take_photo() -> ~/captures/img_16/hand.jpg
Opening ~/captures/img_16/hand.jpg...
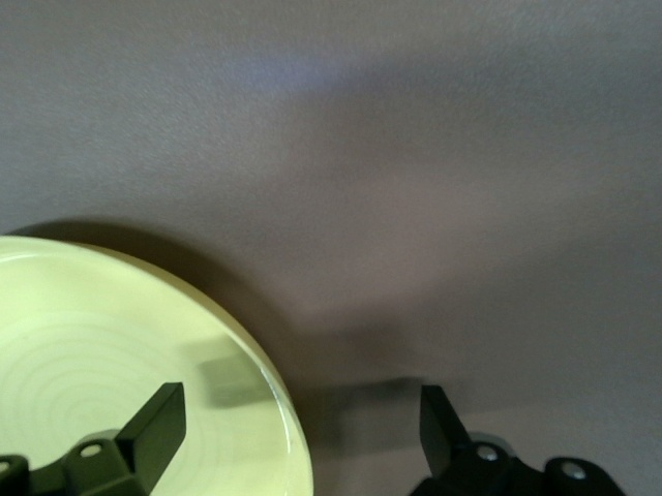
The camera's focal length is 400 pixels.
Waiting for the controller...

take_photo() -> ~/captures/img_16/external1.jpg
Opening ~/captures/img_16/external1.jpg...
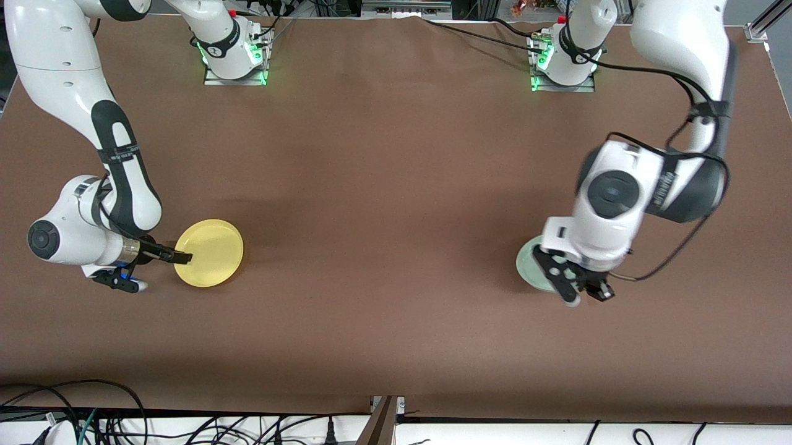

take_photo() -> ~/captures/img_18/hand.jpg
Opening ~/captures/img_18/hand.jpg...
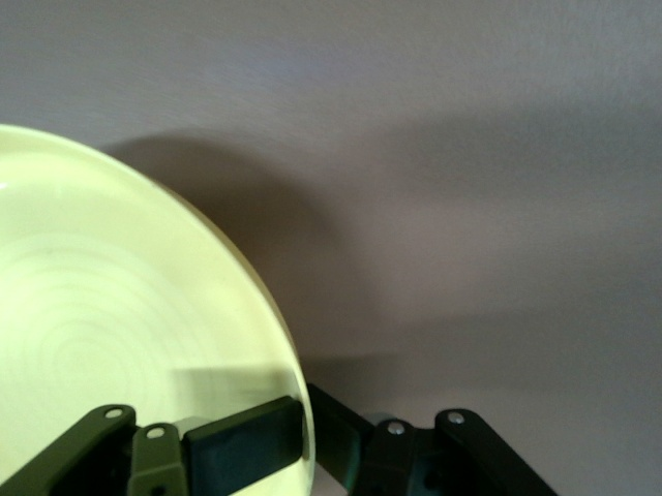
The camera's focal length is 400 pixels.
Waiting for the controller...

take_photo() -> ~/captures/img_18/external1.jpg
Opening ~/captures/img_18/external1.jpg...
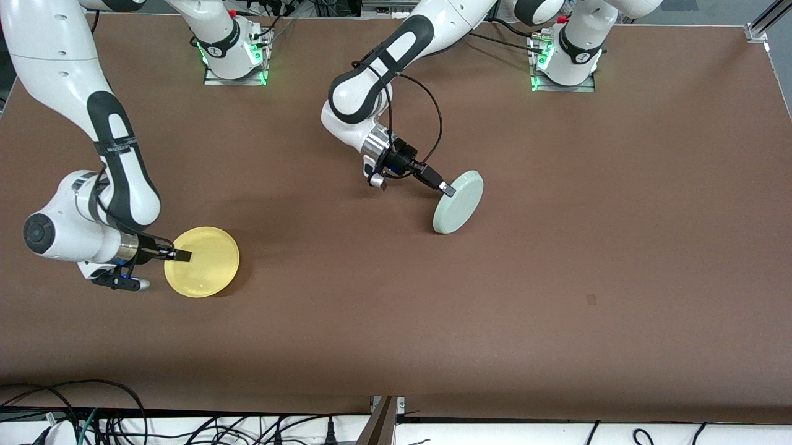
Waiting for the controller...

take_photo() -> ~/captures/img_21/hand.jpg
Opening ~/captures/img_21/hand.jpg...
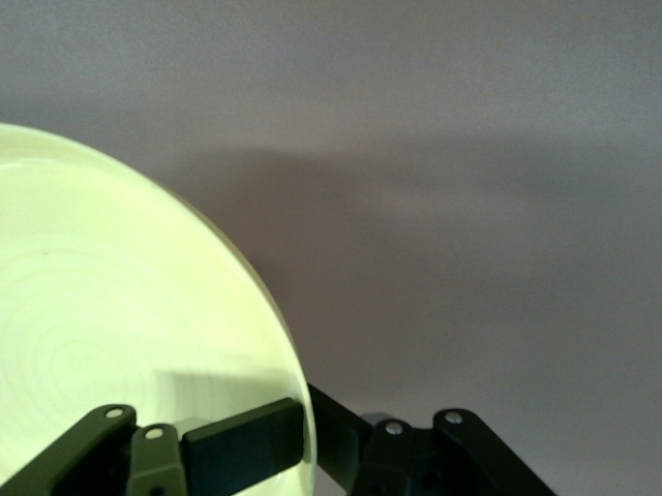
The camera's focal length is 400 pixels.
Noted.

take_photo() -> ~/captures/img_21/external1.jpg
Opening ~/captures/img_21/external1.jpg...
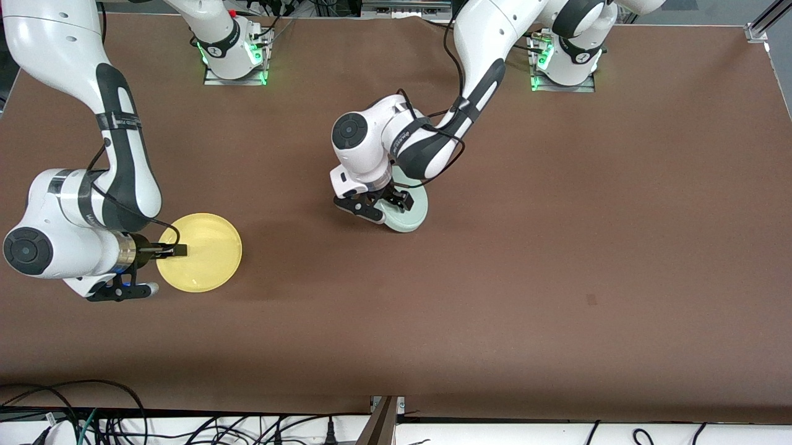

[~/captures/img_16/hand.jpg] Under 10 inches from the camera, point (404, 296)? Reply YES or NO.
YES.
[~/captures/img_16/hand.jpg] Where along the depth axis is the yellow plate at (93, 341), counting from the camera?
6 inches.
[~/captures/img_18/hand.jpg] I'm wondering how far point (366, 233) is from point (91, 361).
5 inches.
